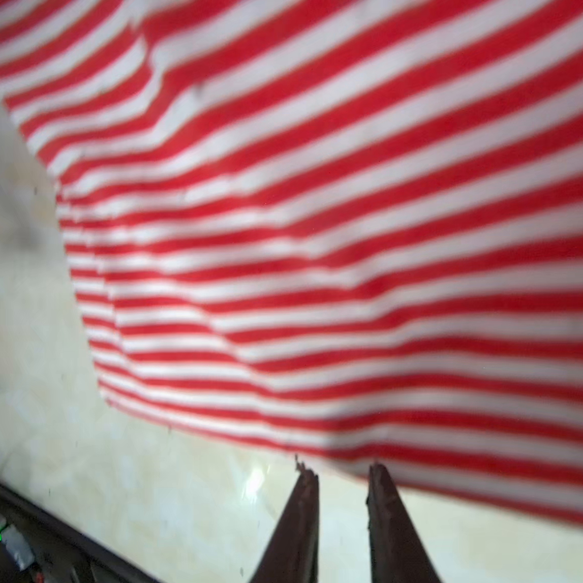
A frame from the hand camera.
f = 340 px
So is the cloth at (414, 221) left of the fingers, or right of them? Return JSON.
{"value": "right"}

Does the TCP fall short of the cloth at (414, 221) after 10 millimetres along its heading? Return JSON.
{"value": true}

